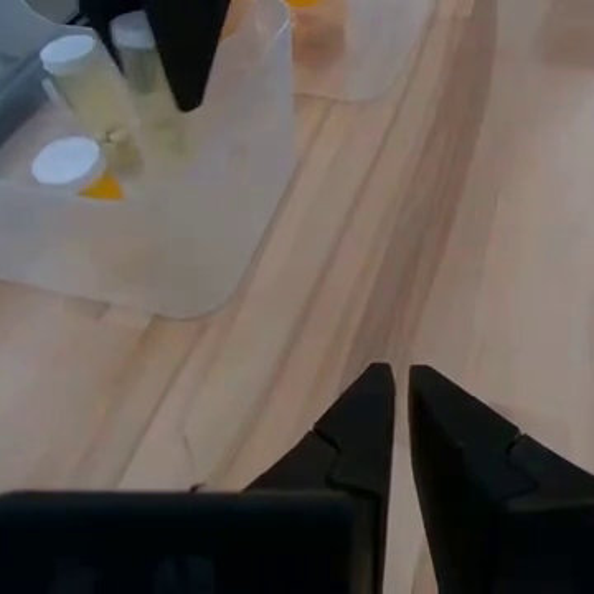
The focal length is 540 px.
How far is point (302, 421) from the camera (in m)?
0.212
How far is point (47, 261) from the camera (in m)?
0.225
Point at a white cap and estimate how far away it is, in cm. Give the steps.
Position in the image: (68, 165)
Endpoints: (33, 164), (104, 164)
Apparent size = 104 - 33 = 71 px
True size ≈ 2.7 cm
Depth = focal length × true size / apparent size = 540 × 2.7 / 71 = 20.5 cm
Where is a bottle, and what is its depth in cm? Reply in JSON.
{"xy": [80, 66], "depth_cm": 25.0}
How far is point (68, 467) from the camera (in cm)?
20.4
